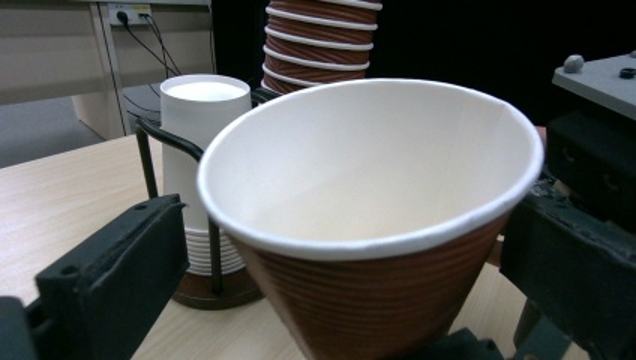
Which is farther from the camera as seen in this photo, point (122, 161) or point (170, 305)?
point (122, 161)

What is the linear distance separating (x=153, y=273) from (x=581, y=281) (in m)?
0.090

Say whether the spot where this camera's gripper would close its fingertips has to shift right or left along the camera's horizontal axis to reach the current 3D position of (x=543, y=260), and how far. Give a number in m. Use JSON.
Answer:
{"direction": "right", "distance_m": 0.041}

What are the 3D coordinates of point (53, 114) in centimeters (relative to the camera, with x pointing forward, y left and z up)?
(190.2, 156.0, 38.7)

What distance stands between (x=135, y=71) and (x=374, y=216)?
5.547ft

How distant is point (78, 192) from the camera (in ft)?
1.080

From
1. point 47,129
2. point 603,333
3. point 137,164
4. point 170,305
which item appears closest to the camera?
point 603,333

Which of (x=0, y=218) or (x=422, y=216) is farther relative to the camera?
(x=0, y=218)

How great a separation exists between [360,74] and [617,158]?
17.9 centimetres

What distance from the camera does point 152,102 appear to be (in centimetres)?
207.4

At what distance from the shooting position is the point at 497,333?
0.800 feet

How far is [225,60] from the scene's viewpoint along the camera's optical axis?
1.367 meters

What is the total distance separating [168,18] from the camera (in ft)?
4.869

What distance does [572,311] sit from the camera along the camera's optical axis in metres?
0.067

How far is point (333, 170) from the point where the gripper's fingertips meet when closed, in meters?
0.012

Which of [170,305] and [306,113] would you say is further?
[170,305]

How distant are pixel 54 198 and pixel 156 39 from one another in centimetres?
141.5

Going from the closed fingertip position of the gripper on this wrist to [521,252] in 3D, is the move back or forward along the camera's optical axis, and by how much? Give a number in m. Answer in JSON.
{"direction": "back", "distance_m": 0.035}

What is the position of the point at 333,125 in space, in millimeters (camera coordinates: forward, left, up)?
(113, -6, 19)

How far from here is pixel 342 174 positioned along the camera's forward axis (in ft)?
0.390

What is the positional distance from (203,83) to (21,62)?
1.463 metres

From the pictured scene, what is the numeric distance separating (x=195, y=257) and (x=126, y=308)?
177mm

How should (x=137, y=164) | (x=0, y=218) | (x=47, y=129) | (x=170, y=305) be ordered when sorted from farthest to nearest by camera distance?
(x=47, y=129) → (x=137, y=164) → (x=0, y=218) → (x=170, y=305)

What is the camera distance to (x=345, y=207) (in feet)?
0.397

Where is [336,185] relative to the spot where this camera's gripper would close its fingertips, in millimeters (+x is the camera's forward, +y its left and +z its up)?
(6, 3, 6)

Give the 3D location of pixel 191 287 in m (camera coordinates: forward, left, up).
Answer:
(0.233, 0.091, -0.077)

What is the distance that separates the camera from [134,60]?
1.457 m
